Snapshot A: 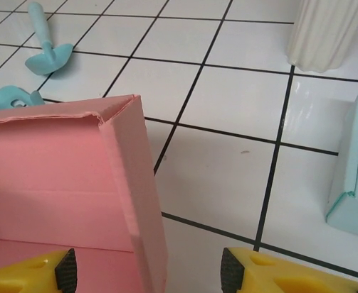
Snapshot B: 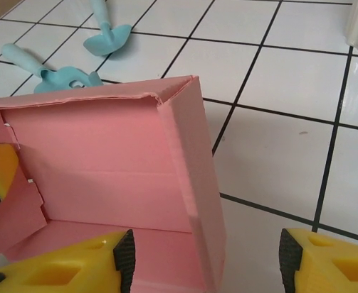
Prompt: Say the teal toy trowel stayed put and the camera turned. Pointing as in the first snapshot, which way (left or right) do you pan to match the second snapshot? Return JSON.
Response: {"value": "left"}

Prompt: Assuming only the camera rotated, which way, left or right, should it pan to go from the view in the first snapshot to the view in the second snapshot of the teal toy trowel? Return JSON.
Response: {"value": "left"}

